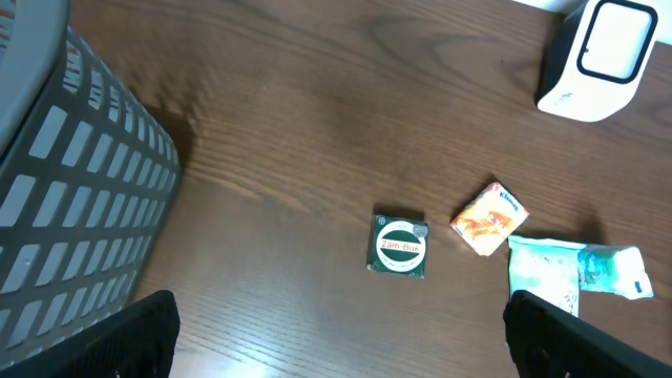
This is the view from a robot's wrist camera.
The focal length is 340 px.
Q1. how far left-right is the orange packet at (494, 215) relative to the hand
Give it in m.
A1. The side-to-side move that centers the gripper on the orange packet at (494, 215) is 0.179 m right.

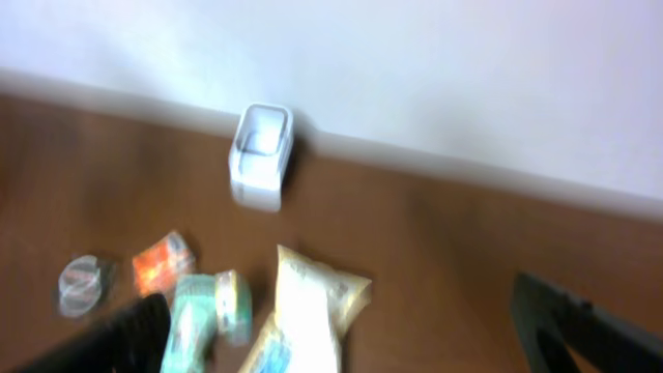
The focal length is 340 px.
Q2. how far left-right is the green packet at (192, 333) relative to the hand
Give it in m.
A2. The side-to-side move that centers the gripper on the green packet at (192, 333) is 0.174 m left.

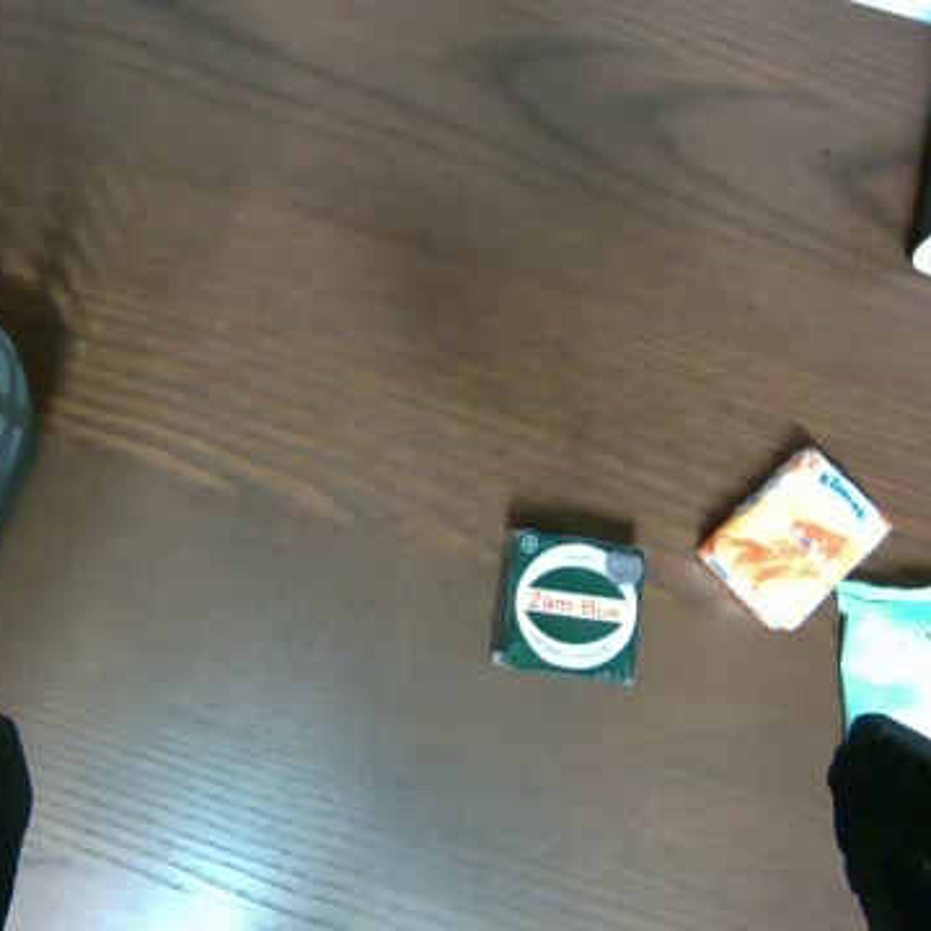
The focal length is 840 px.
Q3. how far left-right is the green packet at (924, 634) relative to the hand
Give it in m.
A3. The side-to-side move that centers the gripper on the green packet at (924, 634) is 0.236 m right.

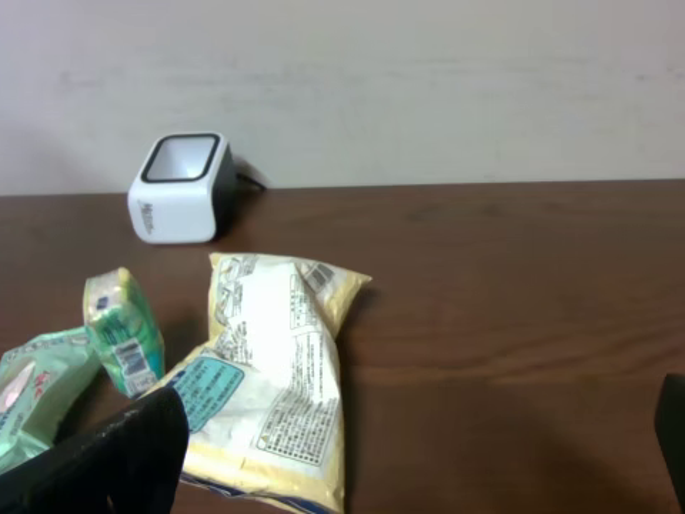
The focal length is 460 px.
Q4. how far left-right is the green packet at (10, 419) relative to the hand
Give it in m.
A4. The side-to-side move that centers the gripper on the green packet at (10, 419) is 0.231 m left.

